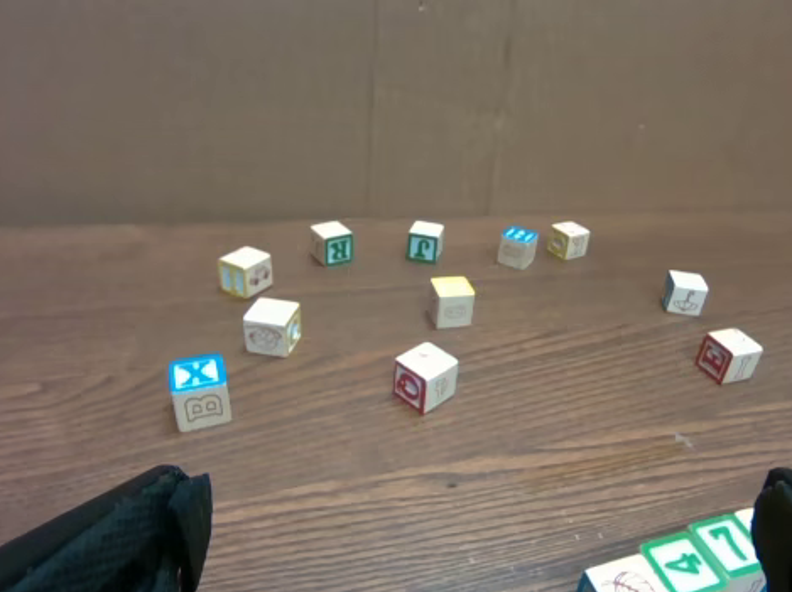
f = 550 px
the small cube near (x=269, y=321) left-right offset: left 132 mm
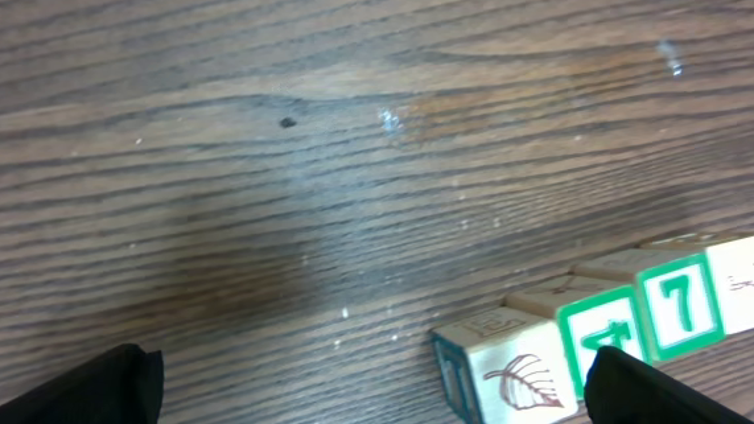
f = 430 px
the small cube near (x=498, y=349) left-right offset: right 42 mm
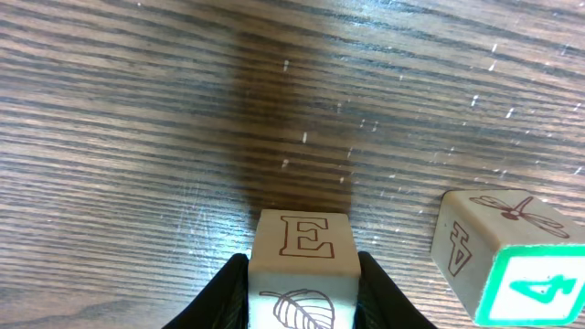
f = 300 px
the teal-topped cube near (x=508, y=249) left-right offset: right 57 mm
